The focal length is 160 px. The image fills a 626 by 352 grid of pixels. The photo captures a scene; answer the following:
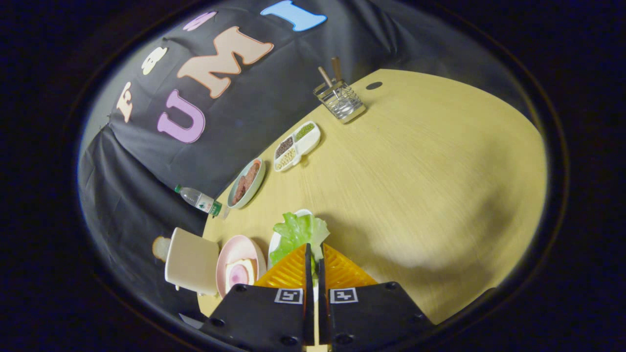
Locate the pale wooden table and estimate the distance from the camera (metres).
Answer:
(415, 195), 0.157 metres

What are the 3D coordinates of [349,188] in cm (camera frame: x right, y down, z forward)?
(4.9, 1.1, 23.6)

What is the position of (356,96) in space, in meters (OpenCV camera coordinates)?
(0.089, -0.224, 0.306)

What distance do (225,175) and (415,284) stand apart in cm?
97.4

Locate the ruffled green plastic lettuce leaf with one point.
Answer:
[299, 232]

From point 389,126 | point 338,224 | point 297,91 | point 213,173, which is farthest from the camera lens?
point 213,173

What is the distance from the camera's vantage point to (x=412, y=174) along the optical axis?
17.5 cm

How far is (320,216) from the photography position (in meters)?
0.243

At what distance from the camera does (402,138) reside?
0.218 m

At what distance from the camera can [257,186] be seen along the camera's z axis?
1.430 feet

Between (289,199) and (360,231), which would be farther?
(289,199)

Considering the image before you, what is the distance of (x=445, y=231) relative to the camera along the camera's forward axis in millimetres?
111

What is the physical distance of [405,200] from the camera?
6.47 inches

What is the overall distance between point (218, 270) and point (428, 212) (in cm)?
45.2

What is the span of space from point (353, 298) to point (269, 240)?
262 mm

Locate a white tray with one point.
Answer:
(275, 243)

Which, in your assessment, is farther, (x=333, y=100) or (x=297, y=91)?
(x=297, y=91)

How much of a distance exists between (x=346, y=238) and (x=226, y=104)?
0.762m

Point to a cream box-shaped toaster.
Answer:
(192,261)

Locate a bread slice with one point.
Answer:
(159, 248)

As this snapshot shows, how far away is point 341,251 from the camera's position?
0.179 m

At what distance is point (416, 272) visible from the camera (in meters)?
0.107

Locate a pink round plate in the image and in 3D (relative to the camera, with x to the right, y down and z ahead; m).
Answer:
(232, 252), at (-0.204, 0.194, 0.315)
